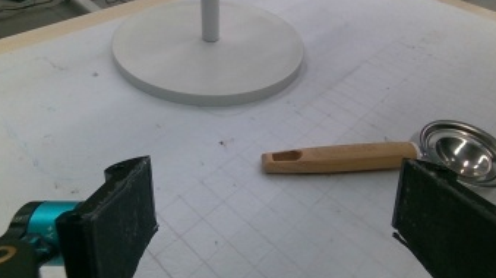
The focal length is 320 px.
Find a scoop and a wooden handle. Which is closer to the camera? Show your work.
Scoop: at (457, 145), depth ≈ 26.6 cm
Wooden handle: at (357, 157), depth ≈ 23.9 cm
Depths: 23.9 < 26.6
Closer to the camera: wooden handle
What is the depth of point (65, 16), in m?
1.64
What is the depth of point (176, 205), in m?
0.22
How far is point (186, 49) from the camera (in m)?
0.34
